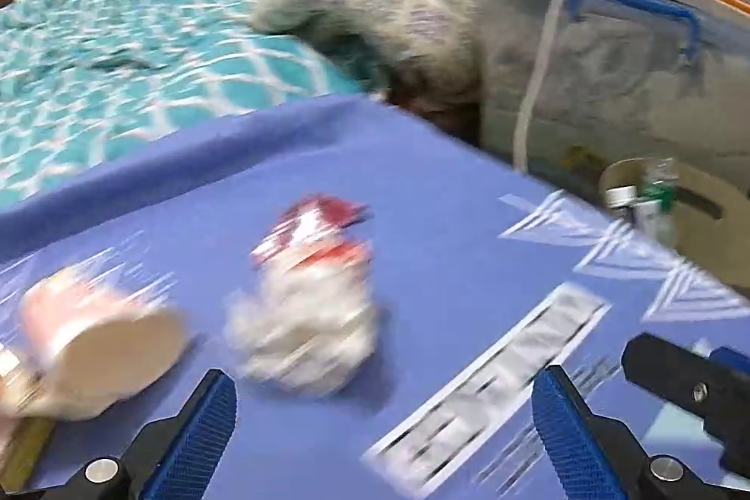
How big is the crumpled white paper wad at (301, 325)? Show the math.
Actual size ≈ 6.9 cm
Opposite edges: (301, 251), (301, 392)
Size in the image = 392 − 251 = 141 px
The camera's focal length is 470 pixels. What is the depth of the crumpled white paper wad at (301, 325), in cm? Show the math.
Depth = focal length × actual size ÷ size in the image = 470 × 6.9 ÷ 141 = 23.0 cm
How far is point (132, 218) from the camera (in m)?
0.370
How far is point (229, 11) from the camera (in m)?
0.905
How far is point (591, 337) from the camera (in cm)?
25.3
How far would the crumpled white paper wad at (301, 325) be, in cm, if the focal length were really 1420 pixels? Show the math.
Depth = focal length × actual size ÷ size in the image = 1420 × 6.9 ÷ 141 = 69.5 cm
